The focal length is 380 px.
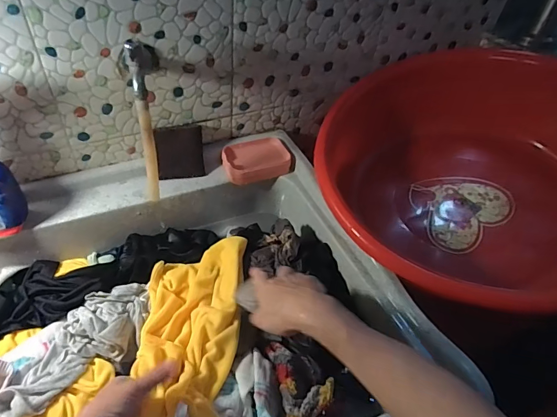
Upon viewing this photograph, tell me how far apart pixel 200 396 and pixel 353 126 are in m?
0.56

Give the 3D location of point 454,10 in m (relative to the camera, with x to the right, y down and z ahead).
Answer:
(0.339, -0.393, 0.794)

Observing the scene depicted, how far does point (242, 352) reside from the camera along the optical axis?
1.808 feet

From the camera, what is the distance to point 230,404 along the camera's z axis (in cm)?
48.9

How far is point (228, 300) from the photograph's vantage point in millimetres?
589

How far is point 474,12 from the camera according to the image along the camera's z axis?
81.9 centimetres

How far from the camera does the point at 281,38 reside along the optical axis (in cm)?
66.4

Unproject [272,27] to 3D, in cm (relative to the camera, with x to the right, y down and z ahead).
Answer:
(-1.4, -30.7, 64.1)

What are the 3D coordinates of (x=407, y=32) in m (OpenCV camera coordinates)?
(0.248, -0.348, 0.781)

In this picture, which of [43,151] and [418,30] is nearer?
[43,151]

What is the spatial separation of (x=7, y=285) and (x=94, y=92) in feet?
1.21

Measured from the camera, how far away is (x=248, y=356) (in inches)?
21.57

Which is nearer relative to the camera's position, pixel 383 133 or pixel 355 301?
pixel 355 301

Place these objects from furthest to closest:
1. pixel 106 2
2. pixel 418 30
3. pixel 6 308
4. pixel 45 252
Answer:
pixel 418 30 > pixel 45 252 > pixel 6 308 > pixel 106 2

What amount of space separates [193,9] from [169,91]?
0.14 meters

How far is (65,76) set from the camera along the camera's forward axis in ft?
1.77

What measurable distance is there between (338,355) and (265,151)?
0.44 metres

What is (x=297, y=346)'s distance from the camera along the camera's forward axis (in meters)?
0.59

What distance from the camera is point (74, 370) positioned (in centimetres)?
52.2

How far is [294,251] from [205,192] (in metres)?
0.21

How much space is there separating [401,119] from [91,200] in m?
0.62

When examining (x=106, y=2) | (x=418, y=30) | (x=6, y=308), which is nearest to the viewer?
(x=106, y=2)

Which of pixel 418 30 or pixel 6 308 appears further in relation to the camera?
pixel 418 30
